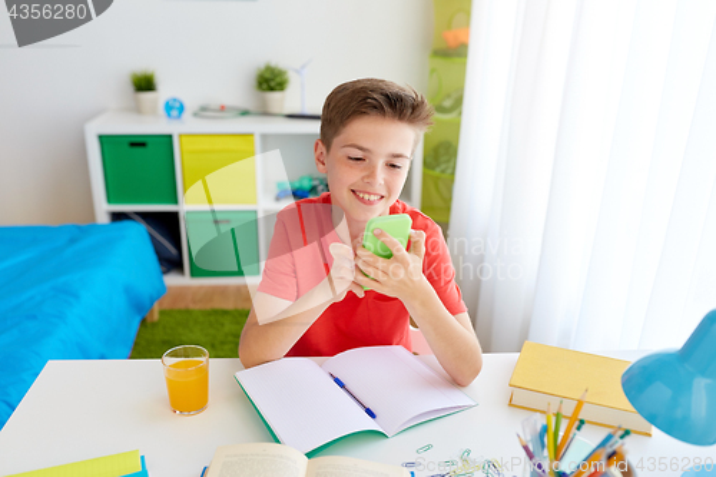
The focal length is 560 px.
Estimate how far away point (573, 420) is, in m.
0.582
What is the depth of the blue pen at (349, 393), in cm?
89.1
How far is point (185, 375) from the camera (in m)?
0.846
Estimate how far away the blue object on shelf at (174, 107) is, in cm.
266.8
